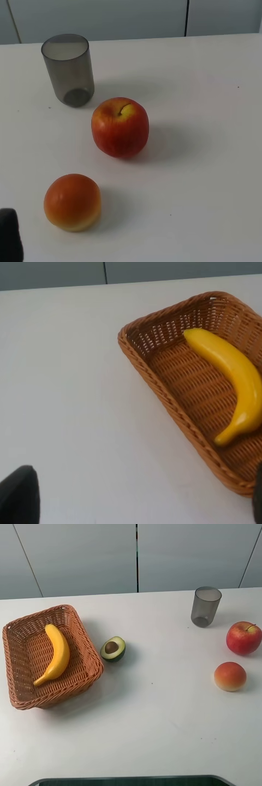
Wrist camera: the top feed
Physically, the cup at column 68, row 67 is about 11 centimeters in length.
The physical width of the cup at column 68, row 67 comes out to 6 centimeters.
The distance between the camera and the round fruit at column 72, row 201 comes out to 36 centimeters.
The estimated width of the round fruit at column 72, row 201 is 6 centimeters.
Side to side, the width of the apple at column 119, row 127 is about 7 centimeters.
